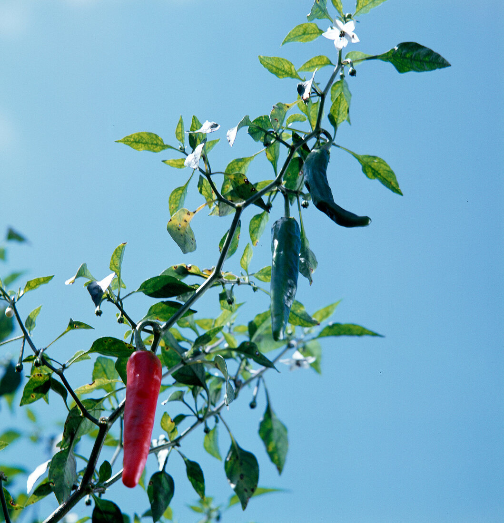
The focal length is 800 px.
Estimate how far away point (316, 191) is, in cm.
53.0
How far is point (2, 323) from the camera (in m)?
0.629
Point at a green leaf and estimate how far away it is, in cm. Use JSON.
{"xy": [413, 58], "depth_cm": 57.9}
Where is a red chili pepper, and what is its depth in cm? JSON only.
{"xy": [139, 412], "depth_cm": 52.3}
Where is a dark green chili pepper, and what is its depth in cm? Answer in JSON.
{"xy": [283, 271], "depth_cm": 53.8}
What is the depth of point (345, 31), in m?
0.604
